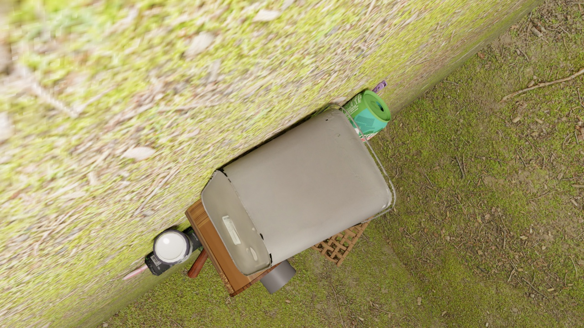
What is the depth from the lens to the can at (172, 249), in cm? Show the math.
Edges: (153, 247), (191, 247)
Real span parallel to the image plane ~ 7.6 cm
Apparent span = 191 - 153 = 38 px
Focal length ~ 420 px
Depth = focal length * real span / apparent span = 420 * 7.6 / 38 = 84.0 cm
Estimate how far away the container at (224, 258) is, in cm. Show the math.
Edges: (186, 210), (264, 276)
Real span parallel to the image plane ~ 18.4 cm
Apparent span = sqrt((264 - 186)**2 + (276 - 210)**2) = 102 px
Depth = focal length * real span / apparent span = 420 * 18.4 / 102 = 75.8 cm
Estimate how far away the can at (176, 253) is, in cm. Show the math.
Edges: (145, 263), (195, 233)
Real span parallel to the image plane ~ 13.3 cm
Apparent span = sqrt((195 - 145)**2 + (263 - 233)**2) = 58 px
Depth = focal length * real span / apparent span = 420 * 13.3 / 58 = 96.3 cm
